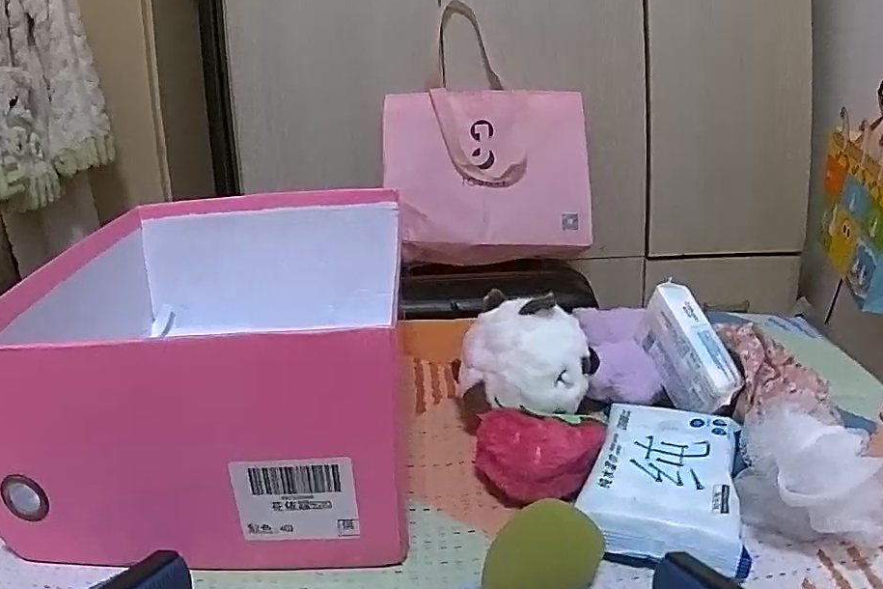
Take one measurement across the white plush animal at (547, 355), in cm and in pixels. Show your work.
Real size ≈ 7.4 cm
Edge pixels: (464, 344), (596, 362)
Apparent size = √((596 − 464)² + (362 − 344)²) = 133 px
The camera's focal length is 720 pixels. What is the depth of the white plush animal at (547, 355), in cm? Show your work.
Depth = focal length × real size / apparent size = 720 × 7.4 / 133 = 40.1 cm
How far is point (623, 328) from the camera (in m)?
0.447
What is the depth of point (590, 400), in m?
0.431
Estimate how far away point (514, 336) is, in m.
0.377
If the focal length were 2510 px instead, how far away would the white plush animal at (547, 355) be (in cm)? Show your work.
Depth = focal length × real size / apparent size = 2510 × 7.4 / 133 = 139.7 cm
